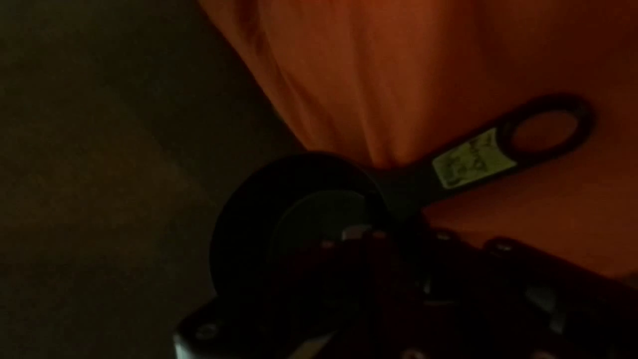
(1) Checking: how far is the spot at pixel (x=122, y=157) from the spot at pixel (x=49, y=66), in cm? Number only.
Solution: 8.0
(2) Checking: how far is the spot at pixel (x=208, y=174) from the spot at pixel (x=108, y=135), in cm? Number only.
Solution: 7.2
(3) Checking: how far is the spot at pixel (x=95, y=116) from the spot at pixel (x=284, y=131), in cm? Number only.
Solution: 13.8
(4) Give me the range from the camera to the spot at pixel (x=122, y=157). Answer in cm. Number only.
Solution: 26.0
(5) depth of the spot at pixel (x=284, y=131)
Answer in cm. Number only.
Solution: 30.8
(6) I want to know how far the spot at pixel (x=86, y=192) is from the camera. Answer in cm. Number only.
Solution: 24.8
